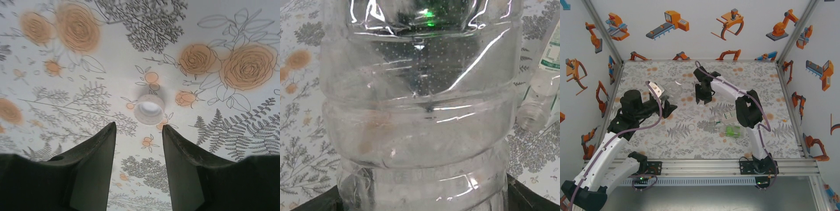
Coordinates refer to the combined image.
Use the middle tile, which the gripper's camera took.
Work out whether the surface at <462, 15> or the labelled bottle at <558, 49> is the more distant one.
Probably the labelled bottle at <558, 49>.
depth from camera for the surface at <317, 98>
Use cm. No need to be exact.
48 centimetres, roughly.
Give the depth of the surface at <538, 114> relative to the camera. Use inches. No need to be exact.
16 inches.
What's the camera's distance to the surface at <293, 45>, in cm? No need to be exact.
Approximately 54 centimetres.
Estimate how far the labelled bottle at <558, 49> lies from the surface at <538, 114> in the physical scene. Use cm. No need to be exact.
My estimate is 10 centimetres.
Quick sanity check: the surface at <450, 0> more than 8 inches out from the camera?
no
